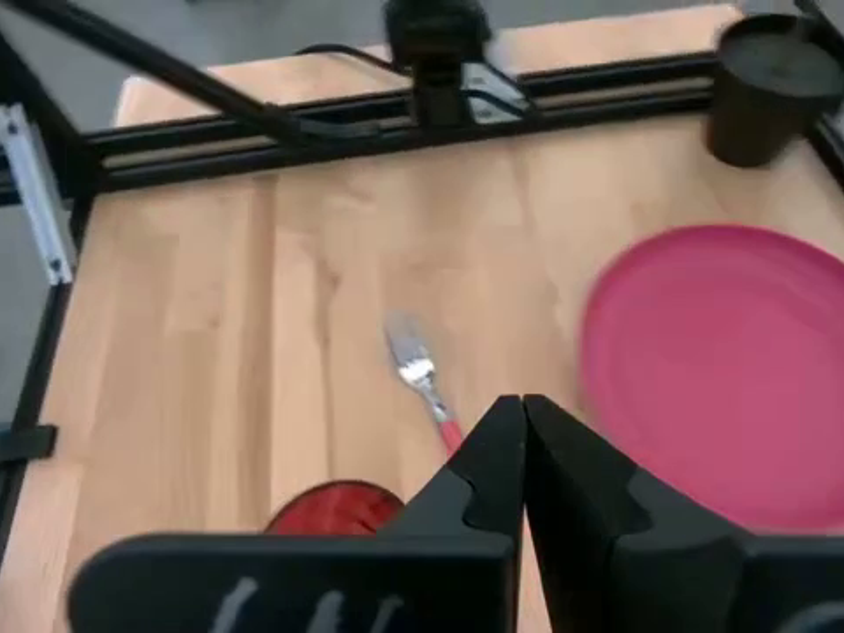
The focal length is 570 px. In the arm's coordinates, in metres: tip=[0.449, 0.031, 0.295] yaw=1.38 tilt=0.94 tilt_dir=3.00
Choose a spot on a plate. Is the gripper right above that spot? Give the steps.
Plate: pixel (760, 380)
Where the gripper would land: (512, 605)
Offset right in the picture ≈ 0.194 m
Offset up in the picture ≈ 0.152 m
Picture right, in the arm's axes = (cos(yaw), sin(yaw)) = (cos(1.38), sin(1.38)) = (0.190, 0.982)
Picture up, in the arm's axes = (-sin(yaw), cos(yaw)) = (-0.982, 0.190)
Move = offset right × picture right + offset up × picture up = 0.194 × (0.190, 0.982) + 0.152 × (-0.982, 0.190) = (-0.112, 0.219) m
Target = tip + move = (0.449, 0.031) + (-0.112, 0.219) = (0.337, 0.250) m
Distance to move = √((-0.112)² + 0.219²) = 0.246 m
Lined up (within 0.02 m)? 0.246 ≥ 0.02, so no
